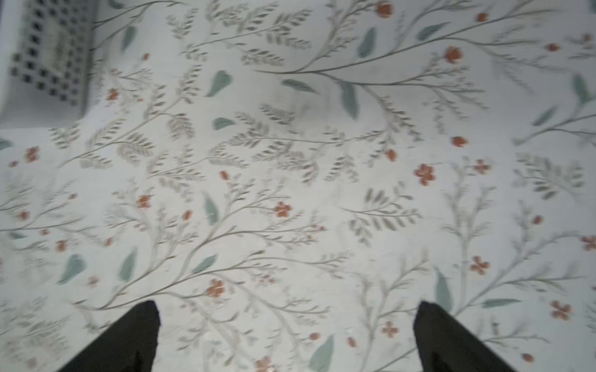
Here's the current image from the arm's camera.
How far from the camera would you say the point at (396, 276) is?
A) 24.4 centimetres B) 11.5 centimetres
A
How far from the camera would you say the point at (377, 323) is?
A) 24.3 centimetres B) 15.8 centimetres
A
How far from the camera would you say the point at (590, 318) is?
A) 22.6 centimetres B) 141.7 centimetres C) 76.9 centimetres D) 41.7 centimetres
A
